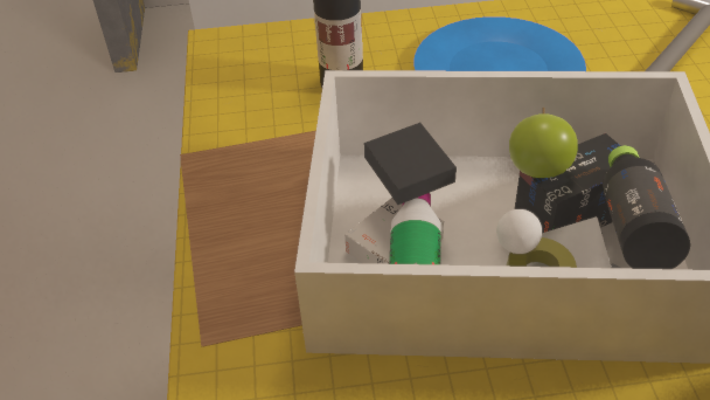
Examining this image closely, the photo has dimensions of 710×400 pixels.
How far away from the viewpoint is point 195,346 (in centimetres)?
77.9

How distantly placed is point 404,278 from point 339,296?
6.4cm

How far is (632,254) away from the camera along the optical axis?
69.3 cm

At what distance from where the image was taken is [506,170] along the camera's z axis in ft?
3.080

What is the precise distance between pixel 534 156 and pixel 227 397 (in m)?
0.375

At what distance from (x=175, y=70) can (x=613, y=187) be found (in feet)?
6.872

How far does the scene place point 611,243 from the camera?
848 millimetres

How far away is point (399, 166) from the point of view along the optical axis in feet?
2.636

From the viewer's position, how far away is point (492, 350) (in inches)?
29.39

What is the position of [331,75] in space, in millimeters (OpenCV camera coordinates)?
(-27, -140, 891)

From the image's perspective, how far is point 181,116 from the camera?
96.11 inches

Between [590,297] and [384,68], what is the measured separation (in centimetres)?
52.5

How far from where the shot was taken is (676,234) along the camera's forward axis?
0.677 meters

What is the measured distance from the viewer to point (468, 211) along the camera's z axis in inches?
35.13

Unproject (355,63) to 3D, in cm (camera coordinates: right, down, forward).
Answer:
(0.1, -17.9, 103.8)

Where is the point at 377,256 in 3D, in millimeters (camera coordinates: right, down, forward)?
(23, 58, 812)
